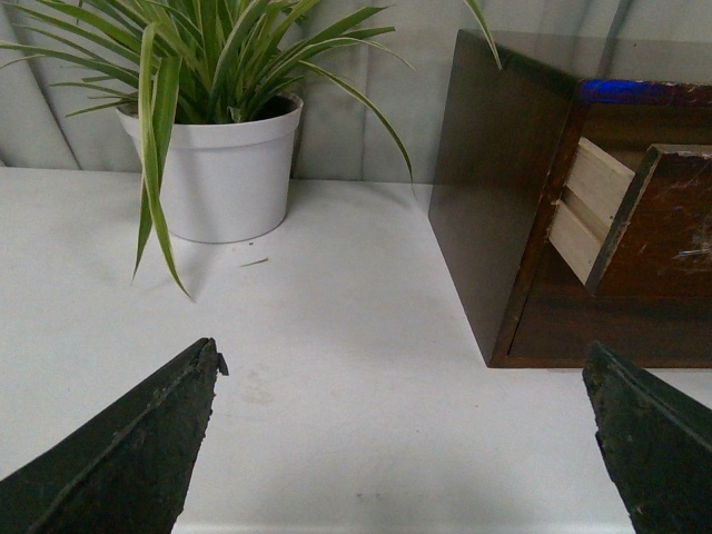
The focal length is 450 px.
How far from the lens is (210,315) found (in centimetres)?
38.4

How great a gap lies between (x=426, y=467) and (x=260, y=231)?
31.7 centimetres

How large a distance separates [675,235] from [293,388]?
0.819ft

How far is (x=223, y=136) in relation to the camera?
1.298ft

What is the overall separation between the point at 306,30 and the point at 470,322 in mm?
373

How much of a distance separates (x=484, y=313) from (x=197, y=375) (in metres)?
0.300

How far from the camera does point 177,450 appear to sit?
8.1 centimetres

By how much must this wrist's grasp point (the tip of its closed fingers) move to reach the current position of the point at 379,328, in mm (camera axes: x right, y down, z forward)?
(10, 30, 281)

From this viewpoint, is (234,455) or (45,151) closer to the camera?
(234,455)

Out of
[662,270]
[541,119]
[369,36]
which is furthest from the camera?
[369,36]

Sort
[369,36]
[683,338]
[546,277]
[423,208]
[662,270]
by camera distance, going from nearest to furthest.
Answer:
[662,270]
[546,277]
[683,338]
[369,36]
[423,208]

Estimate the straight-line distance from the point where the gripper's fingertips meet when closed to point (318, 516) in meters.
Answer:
0.189

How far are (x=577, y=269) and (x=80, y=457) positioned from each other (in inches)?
9.79

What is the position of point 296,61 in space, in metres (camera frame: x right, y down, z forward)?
(-0.058, -0.206, 0.432)

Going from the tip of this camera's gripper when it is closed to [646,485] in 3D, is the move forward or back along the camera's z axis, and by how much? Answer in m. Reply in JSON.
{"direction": "back", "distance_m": 0.022}

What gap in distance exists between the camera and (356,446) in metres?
0.285

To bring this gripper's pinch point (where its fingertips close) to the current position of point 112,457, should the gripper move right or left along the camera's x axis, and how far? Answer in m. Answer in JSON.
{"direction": "left", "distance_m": 0.046}

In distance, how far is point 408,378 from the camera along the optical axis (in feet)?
1.102

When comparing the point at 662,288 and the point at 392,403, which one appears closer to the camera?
the point at 662,288

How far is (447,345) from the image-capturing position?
0.369 metres

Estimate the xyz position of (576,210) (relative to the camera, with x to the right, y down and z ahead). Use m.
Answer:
(0.126, -0.035, 0.251)

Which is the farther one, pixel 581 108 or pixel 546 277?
pixel 546 277

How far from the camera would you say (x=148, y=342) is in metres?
0.353

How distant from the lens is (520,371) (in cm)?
34.7

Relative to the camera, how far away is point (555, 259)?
28.8cm

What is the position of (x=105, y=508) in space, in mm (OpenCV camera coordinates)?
(-36, 34, 63)
